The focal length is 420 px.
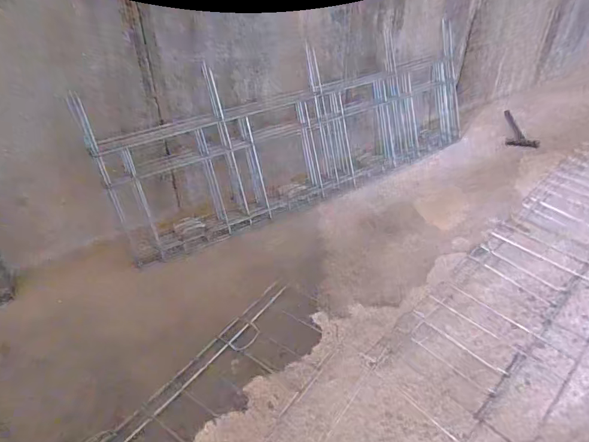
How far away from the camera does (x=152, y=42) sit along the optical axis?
38.27 inches

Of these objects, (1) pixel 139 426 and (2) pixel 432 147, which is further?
(2) pixel 432 147

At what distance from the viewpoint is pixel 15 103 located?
87.3 centimetres

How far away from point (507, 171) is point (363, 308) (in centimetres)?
81.6

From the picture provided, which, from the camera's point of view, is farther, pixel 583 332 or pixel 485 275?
pixel 485 275

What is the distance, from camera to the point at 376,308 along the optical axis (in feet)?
2.958

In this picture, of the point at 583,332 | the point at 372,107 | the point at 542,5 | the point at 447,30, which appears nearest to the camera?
the point at 583,332

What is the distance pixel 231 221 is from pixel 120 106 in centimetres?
37.7

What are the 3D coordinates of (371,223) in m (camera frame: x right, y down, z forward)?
(0.212, 0.006, 1.163)

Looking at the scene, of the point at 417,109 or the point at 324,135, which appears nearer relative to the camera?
the point at 324,135

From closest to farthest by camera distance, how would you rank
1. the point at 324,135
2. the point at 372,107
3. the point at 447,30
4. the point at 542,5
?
the point at 324,135
the point at 372,107
the point at 447,30
the point at 542,5

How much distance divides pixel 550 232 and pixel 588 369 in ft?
1.416

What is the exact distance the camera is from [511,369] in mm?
782

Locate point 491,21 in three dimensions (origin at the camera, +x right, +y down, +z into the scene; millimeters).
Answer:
(775, -786, 1664)

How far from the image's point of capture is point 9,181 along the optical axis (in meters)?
0.911

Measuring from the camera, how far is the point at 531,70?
197.8cm

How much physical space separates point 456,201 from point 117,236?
3.051 ft

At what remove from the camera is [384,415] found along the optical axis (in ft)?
2.320

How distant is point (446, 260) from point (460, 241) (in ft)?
0.303

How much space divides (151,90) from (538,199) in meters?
1.098

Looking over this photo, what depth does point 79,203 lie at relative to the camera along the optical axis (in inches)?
37.95

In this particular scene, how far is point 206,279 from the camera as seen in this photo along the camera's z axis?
97.7 centimetres

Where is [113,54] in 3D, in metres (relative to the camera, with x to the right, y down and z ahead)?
(-0.393, -0.362, 0.916)
